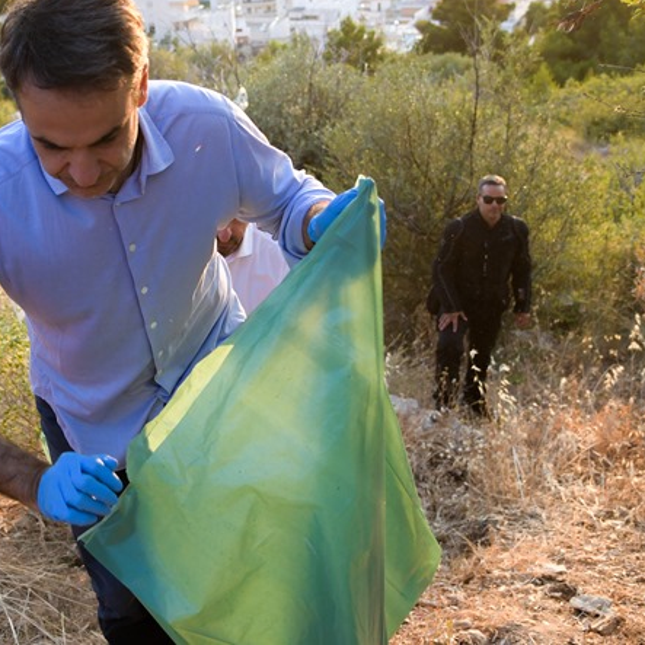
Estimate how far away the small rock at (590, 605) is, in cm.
321.7
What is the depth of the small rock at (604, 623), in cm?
309.8
